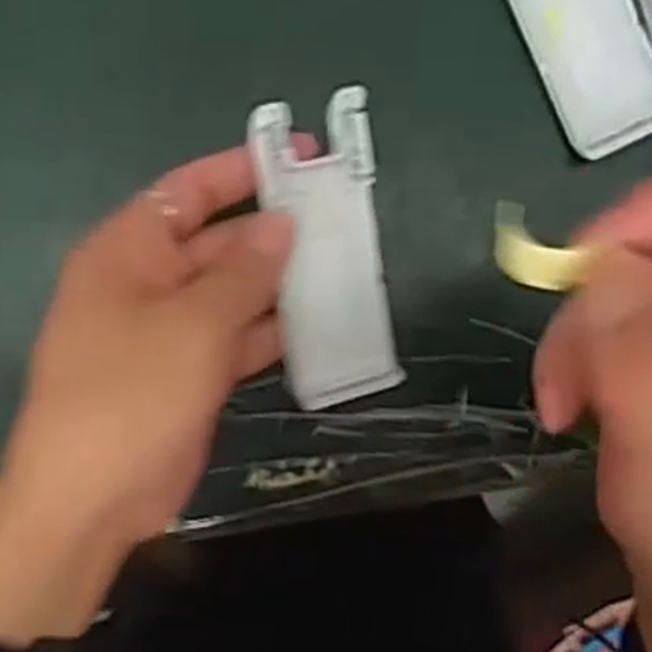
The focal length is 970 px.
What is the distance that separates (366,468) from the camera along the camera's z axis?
0.382 m

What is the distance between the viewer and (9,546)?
0.891 ft

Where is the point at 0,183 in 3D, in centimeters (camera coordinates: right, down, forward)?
(-12.7, -5.5, 37.3)

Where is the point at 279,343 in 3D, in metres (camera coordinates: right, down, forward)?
(-0.017, 0.007, 0.349)

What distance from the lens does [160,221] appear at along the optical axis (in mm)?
314

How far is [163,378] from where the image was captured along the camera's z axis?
289 mm

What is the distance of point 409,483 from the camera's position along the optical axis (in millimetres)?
384

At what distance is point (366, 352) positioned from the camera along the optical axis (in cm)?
35.6

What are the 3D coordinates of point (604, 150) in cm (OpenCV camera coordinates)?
(9.9, -6.3, 38.3)

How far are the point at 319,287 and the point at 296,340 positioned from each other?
0.80 inches

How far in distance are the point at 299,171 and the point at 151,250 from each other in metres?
0.062

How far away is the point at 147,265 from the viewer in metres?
0.299

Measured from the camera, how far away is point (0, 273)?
1.235 feet

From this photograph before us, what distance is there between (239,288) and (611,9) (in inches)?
7.16

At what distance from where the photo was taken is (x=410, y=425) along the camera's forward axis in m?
0.383
